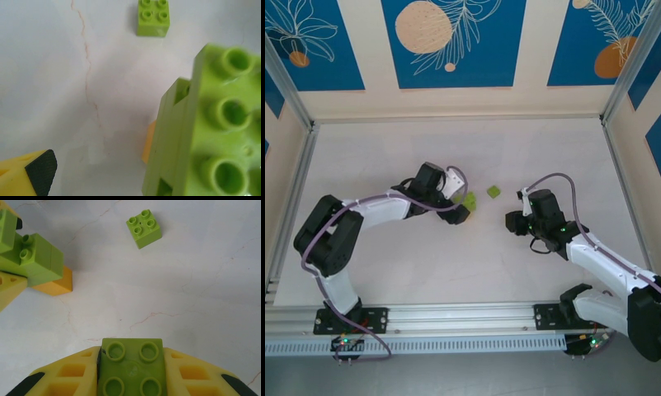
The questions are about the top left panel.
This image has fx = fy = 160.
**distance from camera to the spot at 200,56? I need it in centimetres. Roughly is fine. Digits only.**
6

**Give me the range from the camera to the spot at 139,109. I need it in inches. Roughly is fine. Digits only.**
6

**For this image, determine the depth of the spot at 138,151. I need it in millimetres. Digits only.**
142

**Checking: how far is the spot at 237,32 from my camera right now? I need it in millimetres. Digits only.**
184

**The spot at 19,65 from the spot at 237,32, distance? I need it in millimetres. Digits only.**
238

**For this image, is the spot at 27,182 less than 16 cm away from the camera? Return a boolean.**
True

